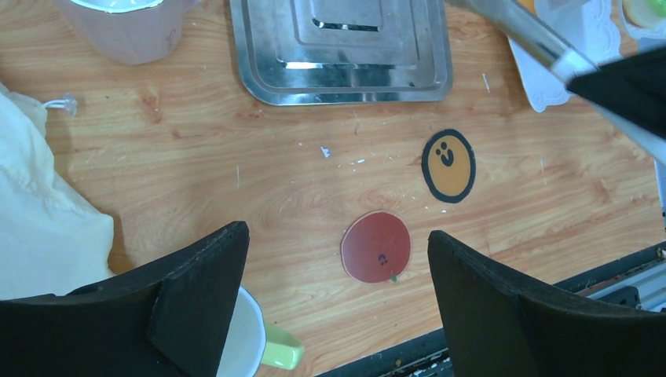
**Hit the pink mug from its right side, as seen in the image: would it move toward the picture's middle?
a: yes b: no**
b: no

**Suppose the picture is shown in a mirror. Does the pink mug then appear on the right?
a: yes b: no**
a: yes

